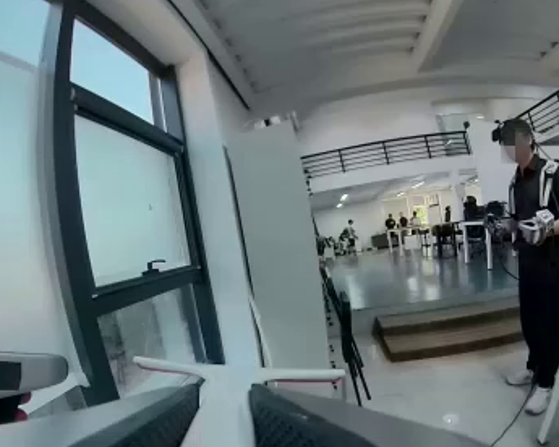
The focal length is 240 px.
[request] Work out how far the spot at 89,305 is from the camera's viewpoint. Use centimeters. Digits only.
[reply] 62
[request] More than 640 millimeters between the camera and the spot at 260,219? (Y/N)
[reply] Y
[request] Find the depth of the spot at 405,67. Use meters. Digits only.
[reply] 2.54
